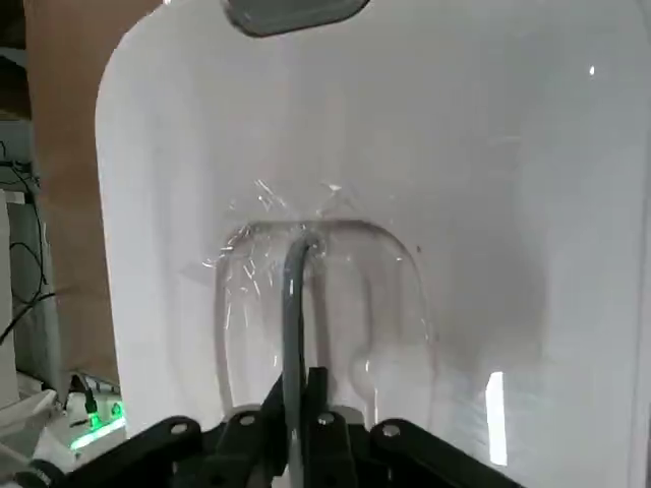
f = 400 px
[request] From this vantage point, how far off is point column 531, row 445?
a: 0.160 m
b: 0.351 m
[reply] a: 0.160 m
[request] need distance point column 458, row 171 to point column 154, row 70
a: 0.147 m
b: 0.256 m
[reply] a: 0.147 m
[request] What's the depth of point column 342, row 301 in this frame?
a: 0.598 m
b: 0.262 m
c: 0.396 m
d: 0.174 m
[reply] d: 0.174 m
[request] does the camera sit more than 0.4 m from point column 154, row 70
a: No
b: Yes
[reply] a: No
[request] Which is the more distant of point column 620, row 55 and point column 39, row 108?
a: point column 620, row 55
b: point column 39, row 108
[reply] b: point column 39, row 108
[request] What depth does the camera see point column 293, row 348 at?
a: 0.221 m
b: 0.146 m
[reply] b: 0.146 m
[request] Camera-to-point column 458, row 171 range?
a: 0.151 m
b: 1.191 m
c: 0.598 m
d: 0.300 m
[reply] a: 0.151 m
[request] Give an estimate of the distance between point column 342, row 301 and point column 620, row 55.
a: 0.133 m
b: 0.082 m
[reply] a: 0.133 m
